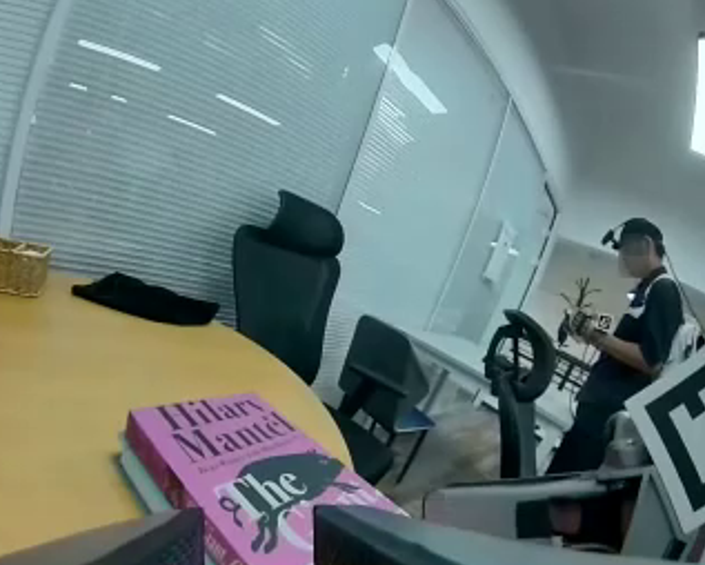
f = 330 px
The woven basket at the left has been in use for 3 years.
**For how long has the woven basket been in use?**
The woven basket has been in use for 3 years.

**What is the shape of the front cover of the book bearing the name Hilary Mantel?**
The front cover of the book is rectangular.

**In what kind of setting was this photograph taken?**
The photograph was taken in an office with glass partitions.

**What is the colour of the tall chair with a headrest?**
Black

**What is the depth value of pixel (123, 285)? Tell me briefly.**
It's roughly 66.8cm from the lens.

